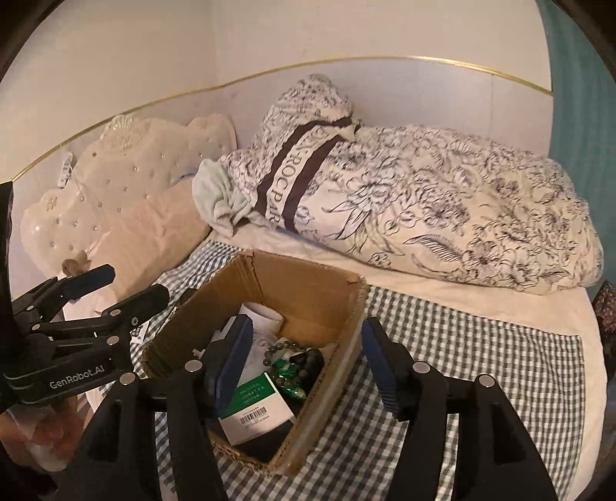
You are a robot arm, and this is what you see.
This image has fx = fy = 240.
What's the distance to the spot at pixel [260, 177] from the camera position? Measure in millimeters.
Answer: About 602 millimetres.
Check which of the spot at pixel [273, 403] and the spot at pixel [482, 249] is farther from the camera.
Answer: The spot at pixel [482, 249].
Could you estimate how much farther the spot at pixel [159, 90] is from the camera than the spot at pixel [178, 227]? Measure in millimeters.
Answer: About 349 millimetres.
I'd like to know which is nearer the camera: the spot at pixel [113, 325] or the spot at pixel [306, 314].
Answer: The spot at pixel [113, 325].
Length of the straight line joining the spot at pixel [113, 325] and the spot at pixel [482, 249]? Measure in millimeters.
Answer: About 582 millimetres.
